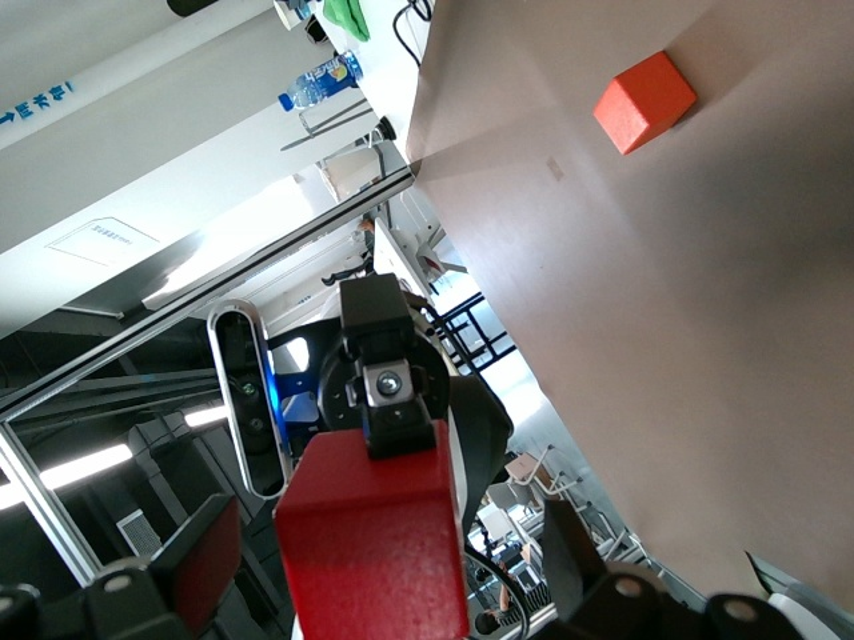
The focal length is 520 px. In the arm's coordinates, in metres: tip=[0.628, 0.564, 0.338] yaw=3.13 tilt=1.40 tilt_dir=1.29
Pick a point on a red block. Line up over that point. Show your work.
Red block: at (645, 100)
Spot straight below the gripper: right of the image
Error right in the image ≈ -0.134 m
Error up in the image ≈ -0.179 m
Image right, in the arm's axes = (cos(yaw), sin(yaw)) = (cos(3.13), sin(3.13)) = (-1.000, 0.012)
Image up, in the arm's axes = (-sin(yaw), cos(yaw)) = (-0.012, -1.000)
Move = error right × image right + error up × image up = -0.134 × (-1.000, 0.012) + (-0.179) × (-0.012, -1.000) = (0.136, 0.177) m
Goal = tip + move = (0.628, 0.564) + (0.136, 0.177) = (0.764, 0.741) m
Distance to move = √(0.136² + 0.177²) = 0.223 m
Lined up already (within 0.02 m)? 0.223 ≥ 0.02, so no
